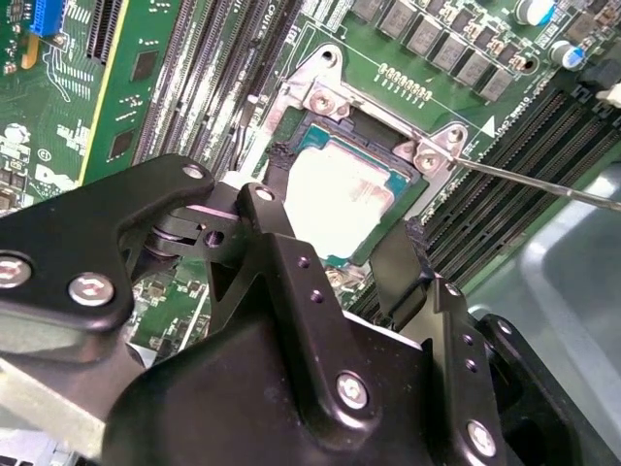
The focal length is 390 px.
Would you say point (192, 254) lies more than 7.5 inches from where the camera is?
no
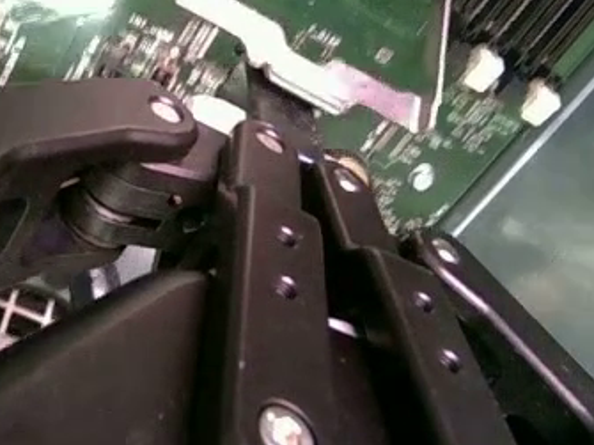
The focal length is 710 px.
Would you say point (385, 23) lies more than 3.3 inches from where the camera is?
yes
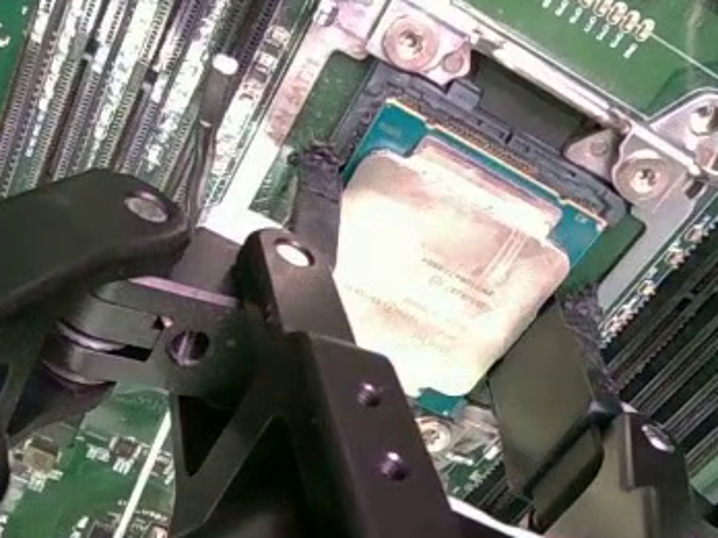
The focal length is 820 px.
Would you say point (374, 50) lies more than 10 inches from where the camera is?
no
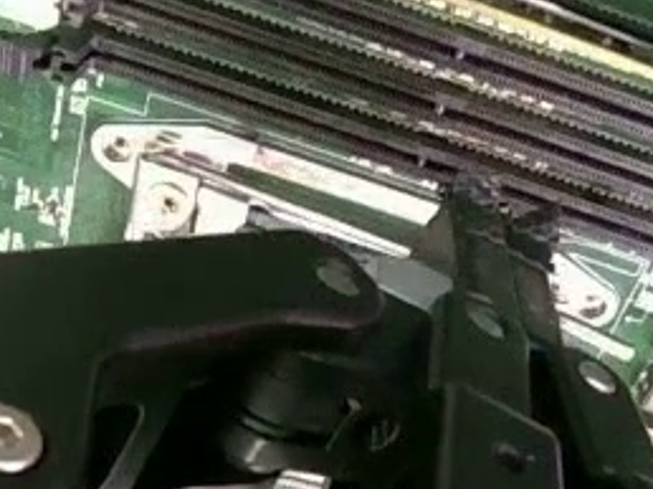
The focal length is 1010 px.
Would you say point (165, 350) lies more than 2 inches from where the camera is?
yes
